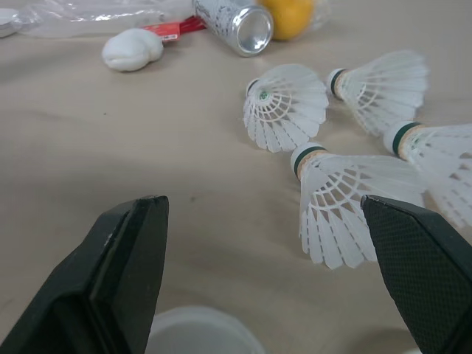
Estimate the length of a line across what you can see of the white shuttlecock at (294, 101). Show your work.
Physical span ≈ 6.6 cm
Endpoints: (247, 129), (323, 85)
Span in the image = √((323 - 247)² + (129 - 85)²) = 88 px
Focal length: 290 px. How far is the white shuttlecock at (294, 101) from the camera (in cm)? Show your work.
Depth = focal length × physical span / span in the image = 290 × 6.6 / 88 = 21.8 cm
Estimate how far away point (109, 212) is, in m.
0.075
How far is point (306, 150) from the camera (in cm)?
18.8
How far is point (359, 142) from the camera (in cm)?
22.1
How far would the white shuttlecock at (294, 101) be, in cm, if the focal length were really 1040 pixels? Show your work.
Depth = focal length × physical span / span in the image = 1040 × 6.6 / 88 = 78.0 cm
